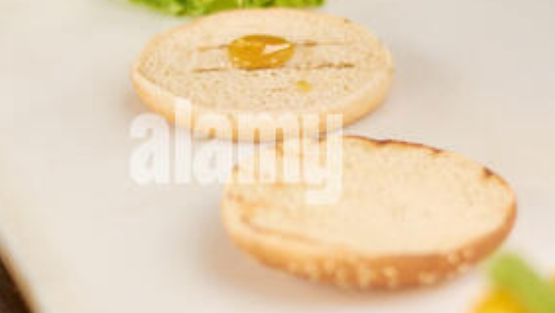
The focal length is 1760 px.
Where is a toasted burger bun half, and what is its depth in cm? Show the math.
Position in the image: (374, 217)
Opposite edges: (225, 223), (514, 211)
Apparent size = sqrt((514 - 225)^2 + (223 - 211)^2) = 289 px
Actual size: about 10.9 cm
Depth = focal length * actual size / apparent size = 1760 * 10.9 / 289 = 66.4 cm
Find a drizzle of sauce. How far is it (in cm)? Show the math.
Position in the image: (260, 52)
Opposite edges: (229, 52), (294, 50)
Apparent size = sqrt((294 - 229)^2 + (52 - 50)^2) = 65 px
Actual size: about 2.9 cm
Depth = focal length * actual size / apparent size = 1760 * 2.9 / 65 = 78.5 cm
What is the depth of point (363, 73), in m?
0.775
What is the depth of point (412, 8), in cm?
86.4
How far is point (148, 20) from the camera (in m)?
0.859
